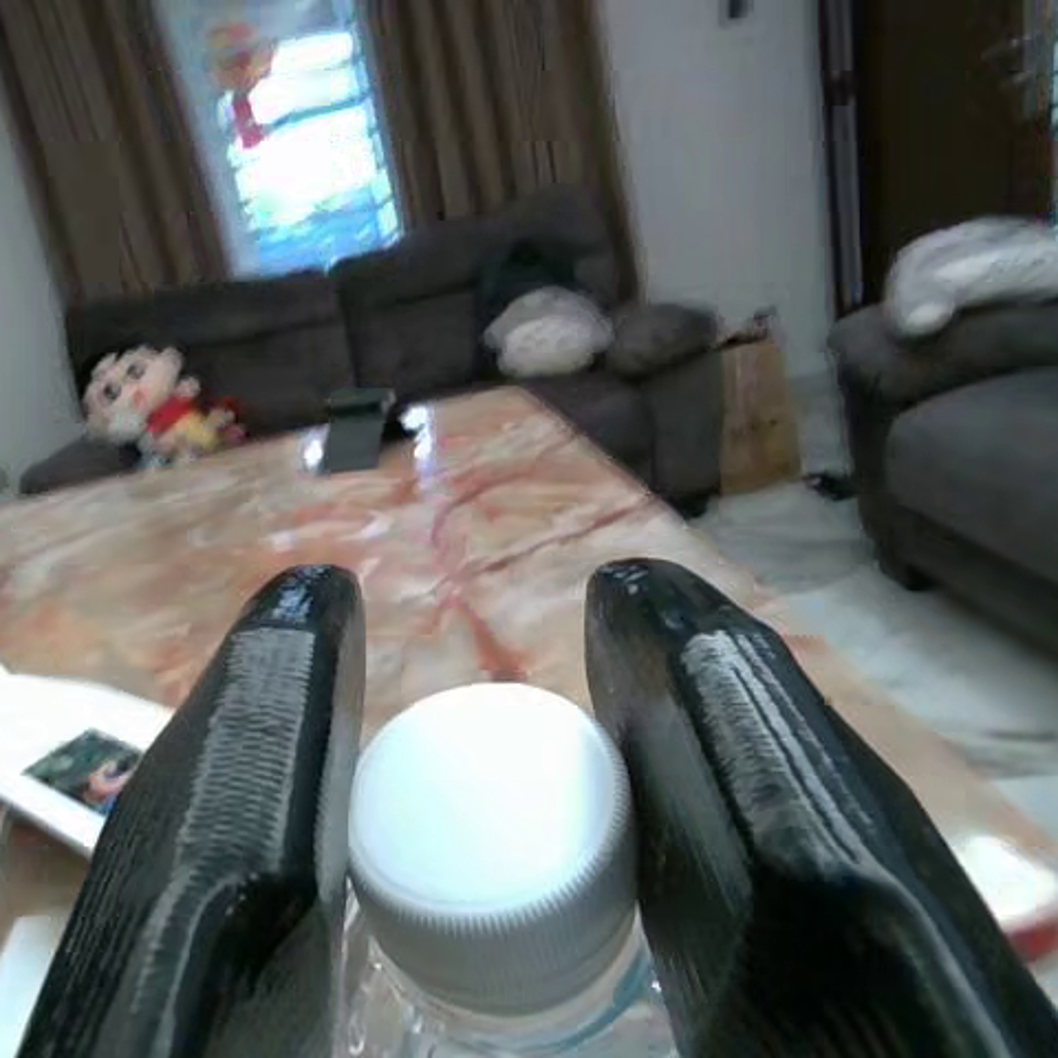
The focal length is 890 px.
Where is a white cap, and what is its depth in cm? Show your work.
Location: (492, 843)
Opposite edges: (481, 687), (503, 1012)
Apparent size = √((503 − 481)² + (1012 − 687)²) = 326 px
Actual size ≈ 3.0 cm
Distance from the camera = focal length × actual size ÷ apparent size = 890 × 3.0 ÷ 326 = 8.2 cm
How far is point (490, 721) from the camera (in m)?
0.09
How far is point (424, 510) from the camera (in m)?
0.70
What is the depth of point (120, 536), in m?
0.83
